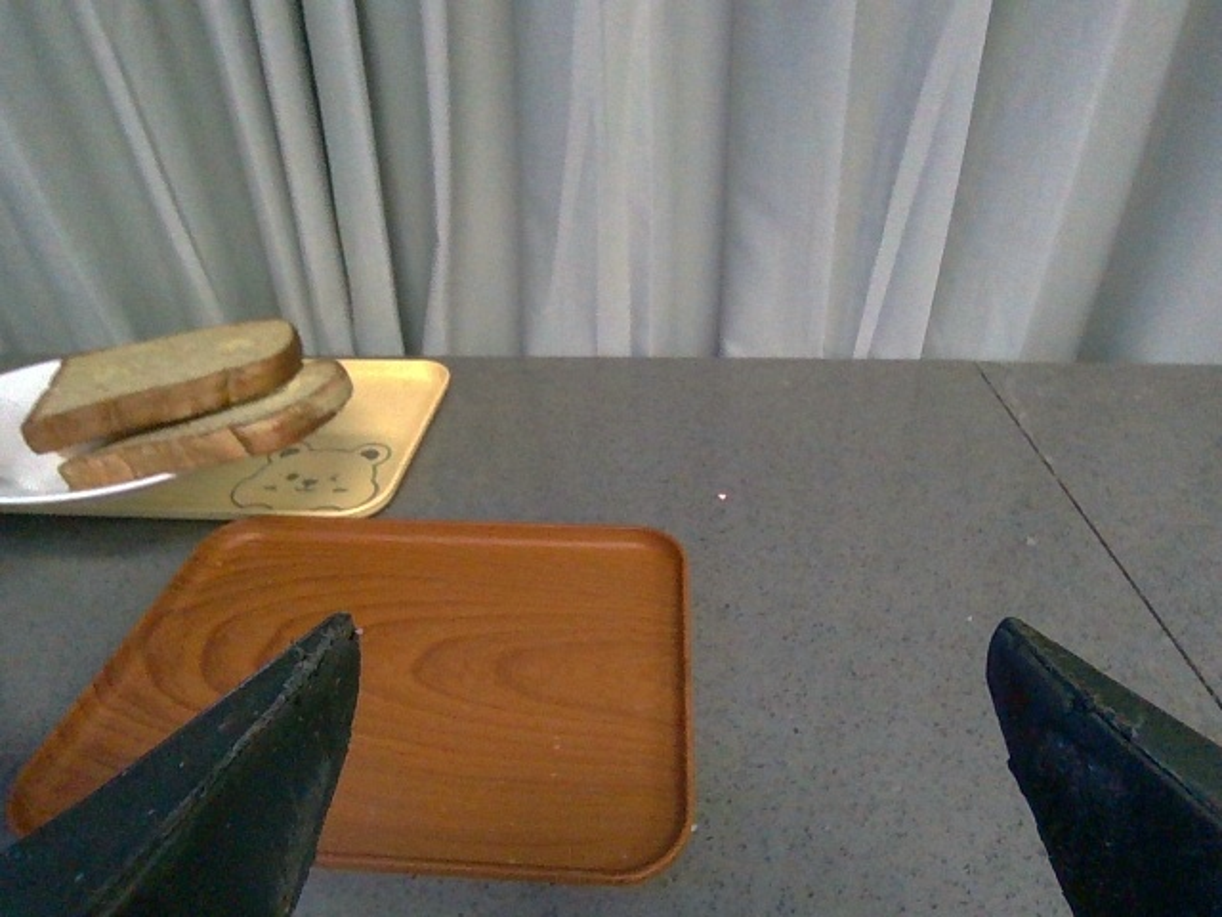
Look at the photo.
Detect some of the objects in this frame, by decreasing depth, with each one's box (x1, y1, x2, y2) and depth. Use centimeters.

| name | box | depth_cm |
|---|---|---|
| gray curtain | [0, 0, 1222, 363] | 59.7 |
| bread slice | [59, 359, 351, 489] | 44.8 |
| bread slice | [21, 319, 302, 453] | 42.9 |
| brown wooden tray | [8, 518, 693, 883] | 38.2 |

